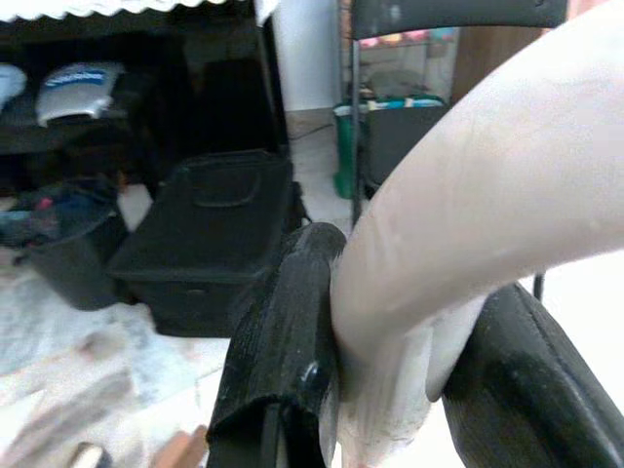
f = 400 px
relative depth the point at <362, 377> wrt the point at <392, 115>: -0.80 metres
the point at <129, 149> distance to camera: 0.96 metres
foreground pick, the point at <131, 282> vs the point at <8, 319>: The point at <131, 282>
